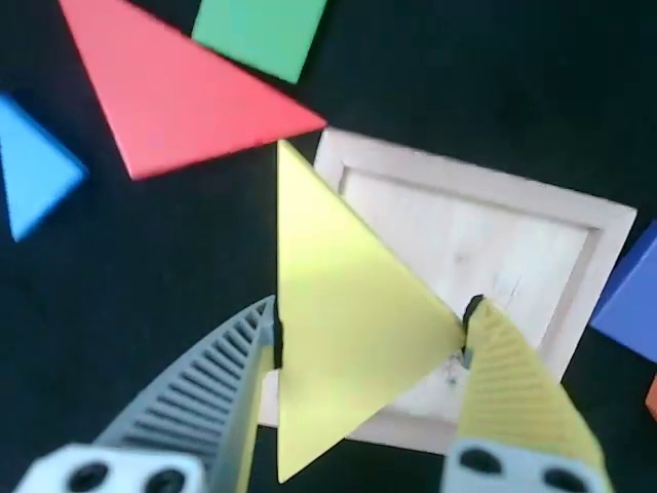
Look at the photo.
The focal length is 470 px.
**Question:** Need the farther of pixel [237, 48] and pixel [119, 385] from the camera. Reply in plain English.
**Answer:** Pixel [119, 385] is the farther one.

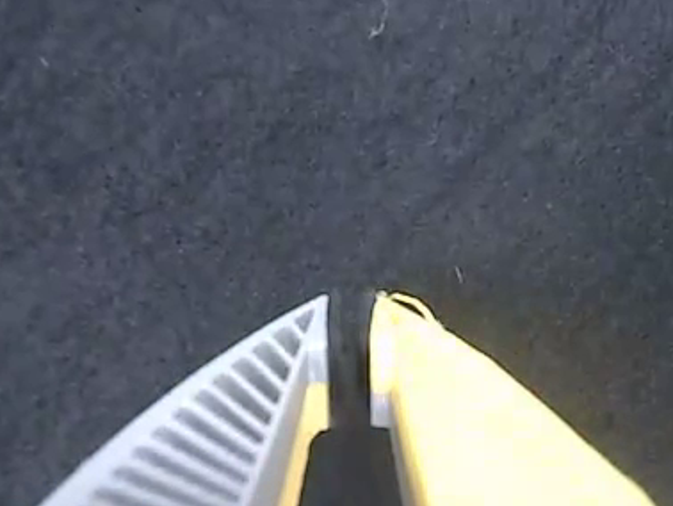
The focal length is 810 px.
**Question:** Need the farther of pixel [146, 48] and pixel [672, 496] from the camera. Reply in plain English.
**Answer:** Pixel [672, 496] is the farther one.

